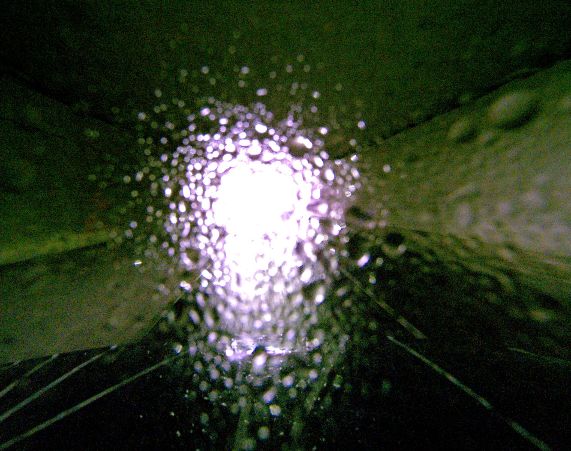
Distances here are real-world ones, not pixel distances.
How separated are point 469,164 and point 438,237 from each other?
3.24 m

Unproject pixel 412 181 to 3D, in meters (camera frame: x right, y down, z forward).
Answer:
(6.31, -2.27, 13.17)

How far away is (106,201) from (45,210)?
9.26 ft

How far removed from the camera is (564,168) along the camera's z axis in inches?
269

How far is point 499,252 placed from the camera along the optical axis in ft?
27.3

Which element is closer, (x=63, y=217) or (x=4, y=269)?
(x=4, y=269)

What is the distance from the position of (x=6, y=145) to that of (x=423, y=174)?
15.1m

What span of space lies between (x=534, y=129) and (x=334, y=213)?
65.3 feet

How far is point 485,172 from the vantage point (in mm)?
9011

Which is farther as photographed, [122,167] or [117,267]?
[122,167]

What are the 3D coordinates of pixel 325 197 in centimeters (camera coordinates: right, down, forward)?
(471, -352, 3105)

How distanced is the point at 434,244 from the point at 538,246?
9.25ft

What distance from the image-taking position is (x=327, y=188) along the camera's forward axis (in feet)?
99.0

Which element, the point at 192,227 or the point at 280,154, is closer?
the point at 192,227

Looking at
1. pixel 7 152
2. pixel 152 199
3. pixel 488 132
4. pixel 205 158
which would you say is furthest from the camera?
pixel 205 158

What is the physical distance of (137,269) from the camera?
613 centimetres

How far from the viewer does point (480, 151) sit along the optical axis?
30.0 ft

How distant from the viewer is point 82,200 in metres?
8.14

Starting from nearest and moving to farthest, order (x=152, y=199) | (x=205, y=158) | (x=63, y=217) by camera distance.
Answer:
(x=63, y=217), (x=152, y=199), (x=205, y=158)

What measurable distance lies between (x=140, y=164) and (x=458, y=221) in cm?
1460

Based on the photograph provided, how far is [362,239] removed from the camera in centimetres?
1232

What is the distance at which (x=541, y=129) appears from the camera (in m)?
7.25

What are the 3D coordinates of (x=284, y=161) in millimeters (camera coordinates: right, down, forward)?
(-357, -6889, 26461)
